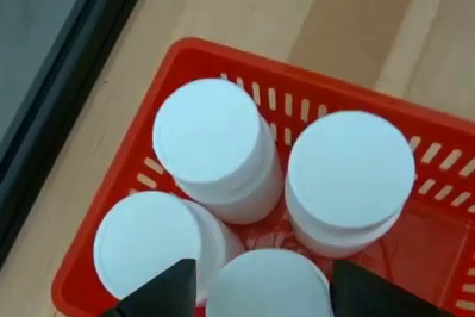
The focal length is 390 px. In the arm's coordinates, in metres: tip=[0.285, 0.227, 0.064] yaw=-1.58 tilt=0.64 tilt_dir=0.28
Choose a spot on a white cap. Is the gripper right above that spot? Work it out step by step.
White cap: at (268, 304)
Spot straight below the gripper: (266, 278)
Offset right in the picture: about 0.002 m
Offset up in the picture: about -0.007 m
Picture right, in the arm's axes = (cos(yaw), sin(yaw)) = (cos(-1.58), sin(-1.58)) = (-0.009, -1.000)
Picture up, in the arm's axes = (-sin(yaw), cos(yaw)) = (1.000, -0.009)
Move = offset right * picture right + offset up * picture up = 0.002 * (-0.009, -1.000) + (-0.007) * (1.000, -0.009) = (-0.007, -0.002) m
Target = tip + move = (0.285, 0.227) + (-0.007, -0.002) = (0.278, 0.225) m
Length of the move = sqrt((-0.007)^2 + (-0.002)^2) = 0.007 m
Lined up (within 0.02 m)? 0.007 < 0.02, so yes
